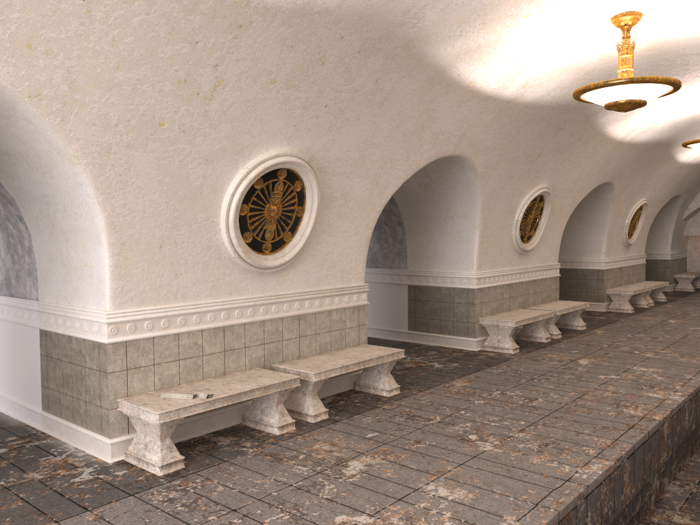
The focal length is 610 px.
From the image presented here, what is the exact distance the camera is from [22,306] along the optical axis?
592 cm

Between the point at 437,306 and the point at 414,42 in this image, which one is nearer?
the point at 414,42

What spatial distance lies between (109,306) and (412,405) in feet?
10.7

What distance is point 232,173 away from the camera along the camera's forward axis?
216 inches

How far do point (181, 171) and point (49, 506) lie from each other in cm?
268

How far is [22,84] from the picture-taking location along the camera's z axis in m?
3.90

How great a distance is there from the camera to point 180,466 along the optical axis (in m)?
4.79

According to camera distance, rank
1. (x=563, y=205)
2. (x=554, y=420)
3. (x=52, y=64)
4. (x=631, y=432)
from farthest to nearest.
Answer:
1. (x=563, y=205)
2. (x=554, y=420)
3. (x=631, y=432)
4. (x=52, y=64)

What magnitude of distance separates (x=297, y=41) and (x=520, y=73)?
3.25 m

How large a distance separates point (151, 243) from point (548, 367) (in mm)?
5617

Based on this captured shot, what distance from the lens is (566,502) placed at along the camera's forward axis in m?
4.14

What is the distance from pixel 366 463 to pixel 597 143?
313 inches

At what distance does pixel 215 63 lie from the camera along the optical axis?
15.4 feet

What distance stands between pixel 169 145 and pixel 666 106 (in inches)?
339

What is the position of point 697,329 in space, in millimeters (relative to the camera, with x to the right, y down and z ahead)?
(6511, 1247, 11401)

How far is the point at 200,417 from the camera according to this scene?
5.58 m

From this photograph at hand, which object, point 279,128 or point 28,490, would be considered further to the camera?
point 279,128

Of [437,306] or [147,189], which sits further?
[437,306]

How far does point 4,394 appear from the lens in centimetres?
636

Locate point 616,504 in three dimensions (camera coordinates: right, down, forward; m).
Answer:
(2.16, 1.96, 4.92)

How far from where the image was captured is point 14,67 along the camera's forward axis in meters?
3.81

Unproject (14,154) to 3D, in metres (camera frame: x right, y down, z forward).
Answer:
(-2.68, -0.86, 4.86)

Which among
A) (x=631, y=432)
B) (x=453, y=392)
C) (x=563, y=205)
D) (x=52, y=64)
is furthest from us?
(x=563, y=205)
